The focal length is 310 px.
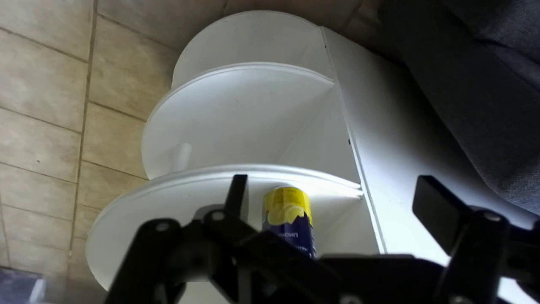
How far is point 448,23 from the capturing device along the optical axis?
46.6cm

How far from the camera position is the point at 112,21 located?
84.7cm

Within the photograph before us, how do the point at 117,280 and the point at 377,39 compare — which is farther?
the point at 377,39

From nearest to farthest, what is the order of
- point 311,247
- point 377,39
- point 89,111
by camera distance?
point 311,247 → point 377,39 → point 89,111

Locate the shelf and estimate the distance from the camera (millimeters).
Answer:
(139, 208), 399 millimeters

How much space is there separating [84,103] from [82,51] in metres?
0.19

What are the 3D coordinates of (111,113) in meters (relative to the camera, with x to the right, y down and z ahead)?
(-0.550, -0.135, 1.057)

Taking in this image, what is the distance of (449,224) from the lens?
129 millimetres

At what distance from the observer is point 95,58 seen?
92.2 cm

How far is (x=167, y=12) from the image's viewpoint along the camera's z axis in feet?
2.71

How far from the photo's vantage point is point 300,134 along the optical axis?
0.58 m

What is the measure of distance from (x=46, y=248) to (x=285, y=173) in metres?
1.85

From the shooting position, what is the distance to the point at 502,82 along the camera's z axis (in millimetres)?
367

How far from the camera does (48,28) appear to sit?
2.836 feet

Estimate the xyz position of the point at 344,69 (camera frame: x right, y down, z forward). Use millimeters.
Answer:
(137, -160, 589)

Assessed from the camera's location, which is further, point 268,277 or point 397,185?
point 397,185

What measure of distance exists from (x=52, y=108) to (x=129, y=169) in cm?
33.7

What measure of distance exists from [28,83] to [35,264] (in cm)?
132.0
